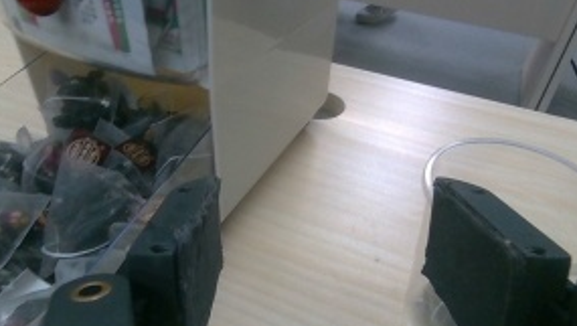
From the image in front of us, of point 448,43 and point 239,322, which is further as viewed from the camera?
point 448,43

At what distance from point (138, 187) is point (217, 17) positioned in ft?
0.298

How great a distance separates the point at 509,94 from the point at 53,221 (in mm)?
1822

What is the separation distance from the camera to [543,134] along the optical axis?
36.7cm

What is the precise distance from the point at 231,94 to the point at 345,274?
117 mm

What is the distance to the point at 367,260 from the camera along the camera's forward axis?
0.827 feet

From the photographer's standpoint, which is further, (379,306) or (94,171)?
(379,306)

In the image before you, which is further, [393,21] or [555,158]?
[393,21]

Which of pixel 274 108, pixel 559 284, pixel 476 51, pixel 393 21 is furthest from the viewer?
pixel 393 21

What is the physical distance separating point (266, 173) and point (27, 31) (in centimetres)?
16.3

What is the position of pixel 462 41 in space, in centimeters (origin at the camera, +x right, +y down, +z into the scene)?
(81.7, -57.0, 209.2)

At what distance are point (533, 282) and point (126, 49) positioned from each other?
0.552ft

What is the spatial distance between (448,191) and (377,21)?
227.2 centimetres

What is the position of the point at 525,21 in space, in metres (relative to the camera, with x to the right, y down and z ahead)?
(0.715, -0.428, 1.344)

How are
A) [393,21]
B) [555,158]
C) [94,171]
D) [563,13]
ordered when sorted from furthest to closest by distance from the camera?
[393,21], [563,13], [555,158], [94,171]

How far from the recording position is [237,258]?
0.247 m

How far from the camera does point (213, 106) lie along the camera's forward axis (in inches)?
7.61

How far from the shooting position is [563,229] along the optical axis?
28.1 cm

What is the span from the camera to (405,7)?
1471mm

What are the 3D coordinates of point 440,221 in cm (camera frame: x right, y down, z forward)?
(3.3, 1.3, 9.5)

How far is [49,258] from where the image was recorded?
0.194 m

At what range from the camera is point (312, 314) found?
0.223 metres

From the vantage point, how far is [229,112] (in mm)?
208
